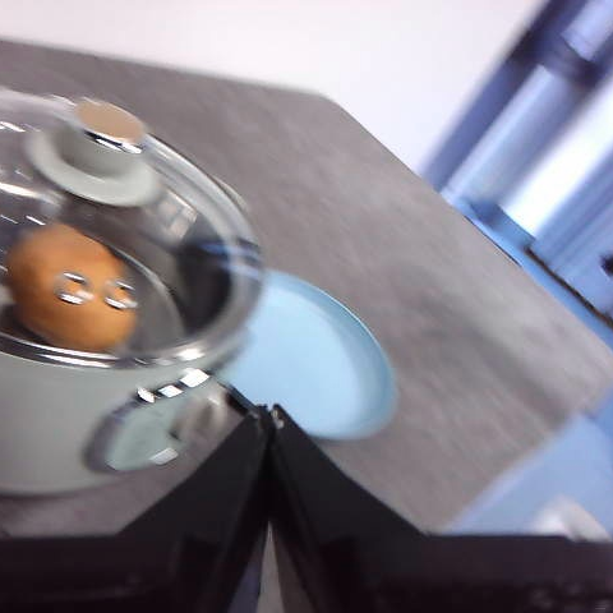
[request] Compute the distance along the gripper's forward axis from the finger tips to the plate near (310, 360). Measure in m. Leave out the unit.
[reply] 0.383
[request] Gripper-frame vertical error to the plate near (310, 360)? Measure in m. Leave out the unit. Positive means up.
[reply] -0.169
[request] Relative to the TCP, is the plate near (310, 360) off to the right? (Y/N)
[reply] Y
